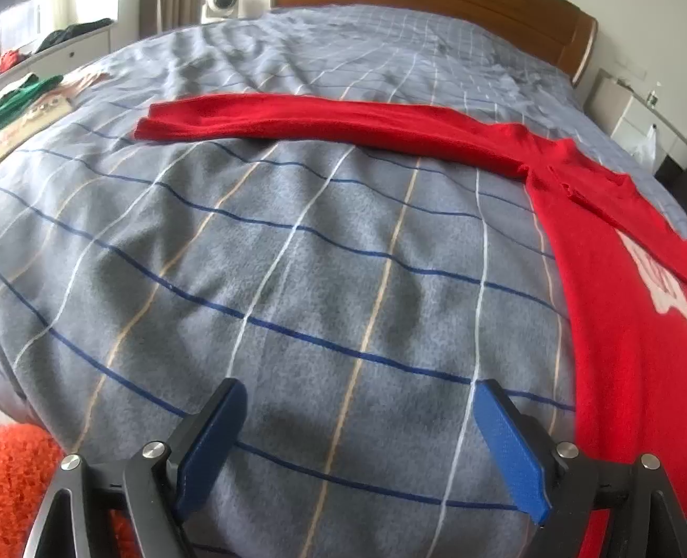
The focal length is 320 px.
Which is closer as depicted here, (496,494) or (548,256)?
(496,494)

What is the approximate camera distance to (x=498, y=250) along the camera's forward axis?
0.173m

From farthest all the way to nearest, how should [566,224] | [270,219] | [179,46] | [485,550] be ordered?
[179,46] > [566,224] > [270,219] > [485,550]

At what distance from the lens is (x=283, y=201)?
17.4 cm

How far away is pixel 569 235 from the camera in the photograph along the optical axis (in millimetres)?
197

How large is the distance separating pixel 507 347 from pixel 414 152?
0.544ft

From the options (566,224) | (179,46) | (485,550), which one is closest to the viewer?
(485,550)

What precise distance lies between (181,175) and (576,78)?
6.861 feet

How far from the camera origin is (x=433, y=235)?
172mm

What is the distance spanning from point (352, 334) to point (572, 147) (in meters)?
0.452

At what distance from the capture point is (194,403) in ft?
0.357

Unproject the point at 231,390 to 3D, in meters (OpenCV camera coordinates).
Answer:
(-0.037, 0.035, 0.096)

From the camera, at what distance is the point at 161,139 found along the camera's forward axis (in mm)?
204

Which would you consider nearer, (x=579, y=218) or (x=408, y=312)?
(x=408, y=312)

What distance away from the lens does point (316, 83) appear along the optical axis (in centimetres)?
33.3

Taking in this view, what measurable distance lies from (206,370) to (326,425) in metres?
0.052

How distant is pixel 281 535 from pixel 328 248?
0.128 metres

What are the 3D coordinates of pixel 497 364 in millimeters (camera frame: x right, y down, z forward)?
(69, 38, 131)

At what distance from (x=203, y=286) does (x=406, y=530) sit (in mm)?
134

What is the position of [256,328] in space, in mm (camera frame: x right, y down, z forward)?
(-36, 20, 129)

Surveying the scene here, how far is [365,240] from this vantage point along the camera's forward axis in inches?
6.41

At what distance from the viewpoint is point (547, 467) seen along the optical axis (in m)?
0.058

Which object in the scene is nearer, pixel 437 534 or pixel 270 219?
pixel 437 534
